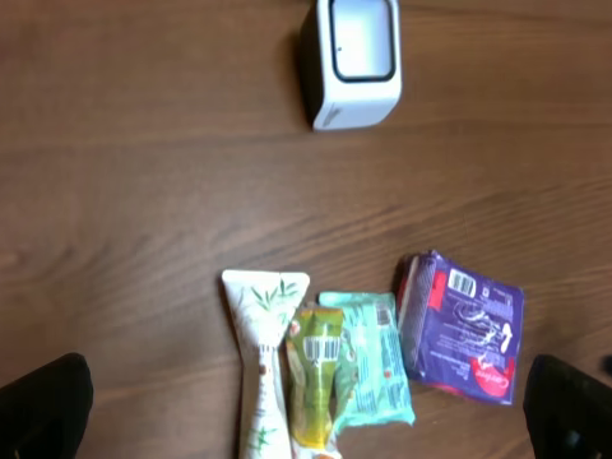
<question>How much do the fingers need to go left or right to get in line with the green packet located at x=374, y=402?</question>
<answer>6.6 centimeters right</answer>
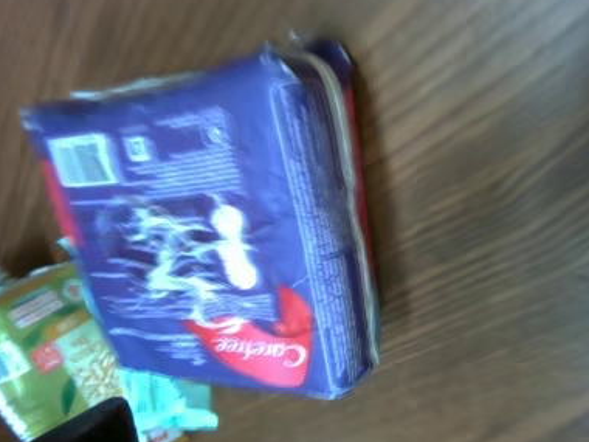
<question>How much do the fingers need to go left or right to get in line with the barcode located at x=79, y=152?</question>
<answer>10.7 centimeters left</answer>
